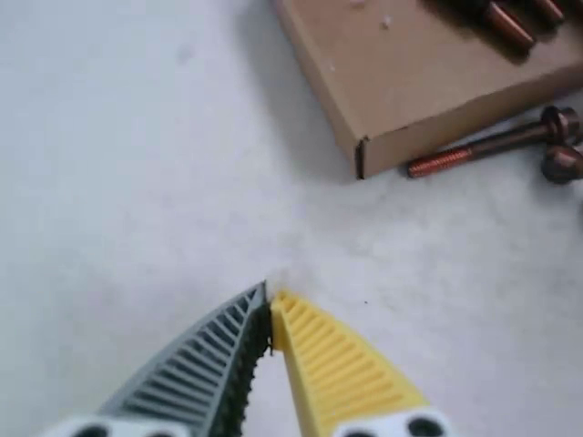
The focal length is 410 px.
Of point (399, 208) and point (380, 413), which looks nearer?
point (380, 413)

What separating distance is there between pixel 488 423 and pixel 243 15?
0.282 m

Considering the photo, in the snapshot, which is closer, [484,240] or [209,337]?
[209,337]

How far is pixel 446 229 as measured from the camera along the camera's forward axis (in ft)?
0.661

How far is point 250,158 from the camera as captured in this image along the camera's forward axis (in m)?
0.242

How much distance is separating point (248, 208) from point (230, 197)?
0.046 ft

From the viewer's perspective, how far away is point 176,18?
0.308m

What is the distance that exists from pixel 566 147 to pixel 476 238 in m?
0.059

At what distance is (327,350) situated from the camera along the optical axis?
4.03 inches

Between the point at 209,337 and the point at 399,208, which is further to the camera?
the point at 399,208

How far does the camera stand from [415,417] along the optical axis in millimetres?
74

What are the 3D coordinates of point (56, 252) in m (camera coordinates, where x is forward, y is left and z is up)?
(0.253, 0.144, -0.020)

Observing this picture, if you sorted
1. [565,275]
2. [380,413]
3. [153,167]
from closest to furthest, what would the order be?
[380,413] < [565,275] < [153,167]

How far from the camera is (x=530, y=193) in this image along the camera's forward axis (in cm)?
19.8

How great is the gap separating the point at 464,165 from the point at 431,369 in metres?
0.102

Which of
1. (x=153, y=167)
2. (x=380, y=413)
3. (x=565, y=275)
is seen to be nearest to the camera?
(x=380, y=413)

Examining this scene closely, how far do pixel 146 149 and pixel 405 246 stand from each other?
0.173m

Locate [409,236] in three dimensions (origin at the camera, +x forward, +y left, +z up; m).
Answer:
(0.204, -0.058, -0.008)

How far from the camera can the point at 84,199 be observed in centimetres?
26.2

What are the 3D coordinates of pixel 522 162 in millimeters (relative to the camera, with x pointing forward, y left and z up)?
(204, -114, 29)

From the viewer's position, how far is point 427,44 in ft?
0.785

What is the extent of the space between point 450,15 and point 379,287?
0.167 metres

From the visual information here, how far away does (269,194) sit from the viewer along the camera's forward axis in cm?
23.0
